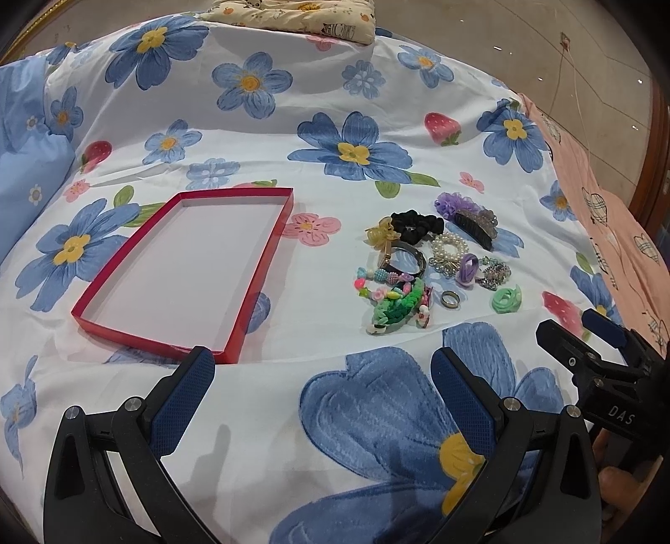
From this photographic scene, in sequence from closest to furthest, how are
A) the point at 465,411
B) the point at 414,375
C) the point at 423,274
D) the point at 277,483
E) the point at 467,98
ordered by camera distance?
the point at 465,411 → the point at 277,483 → the point at 414,375 → the point at 423,274 → the point at 467,98

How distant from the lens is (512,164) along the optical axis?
0.53 m

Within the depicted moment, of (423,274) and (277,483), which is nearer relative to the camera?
(277,483)

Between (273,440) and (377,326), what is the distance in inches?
4.97

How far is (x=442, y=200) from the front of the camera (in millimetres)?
414

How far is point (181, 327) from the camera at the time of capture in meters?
0.22

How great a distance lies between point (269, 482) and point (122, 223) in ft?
1.39

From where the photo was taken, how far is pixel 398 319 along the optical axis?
22.0cm

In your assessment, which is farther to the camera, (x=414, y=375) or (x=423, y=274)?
(x=423, y=274)

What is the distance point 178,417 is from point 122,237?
366 millimetres

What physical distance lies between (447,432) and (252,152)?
0.56 m

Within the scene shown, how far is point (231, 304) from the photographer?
0.24 metres

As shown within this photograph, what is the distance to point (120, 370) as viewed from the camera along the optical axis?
138 millimetres

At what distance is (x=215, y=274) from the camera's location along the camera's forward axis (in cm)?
27.1

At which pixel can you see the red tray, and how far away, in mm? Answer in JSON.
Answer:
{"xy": [260, 272], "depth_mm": 247}

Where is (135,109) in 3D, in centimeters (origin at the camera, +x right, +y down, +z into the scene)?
(-44.7, -39.4, 39.4)

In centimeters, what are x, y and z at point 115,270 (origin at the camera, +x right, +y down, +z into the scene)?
(-27.0, -0.7, 25.6)

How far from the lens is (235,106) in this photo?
0.46 meters
